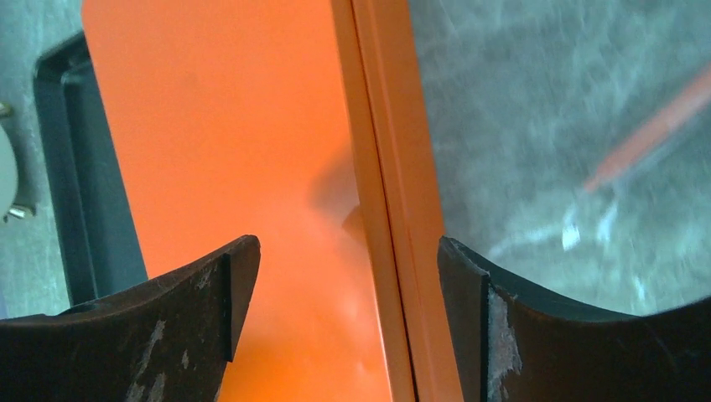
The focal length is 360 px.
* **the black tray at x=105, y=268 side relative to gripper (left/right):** left
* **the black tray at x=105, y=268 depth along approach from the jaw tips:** 137 mm
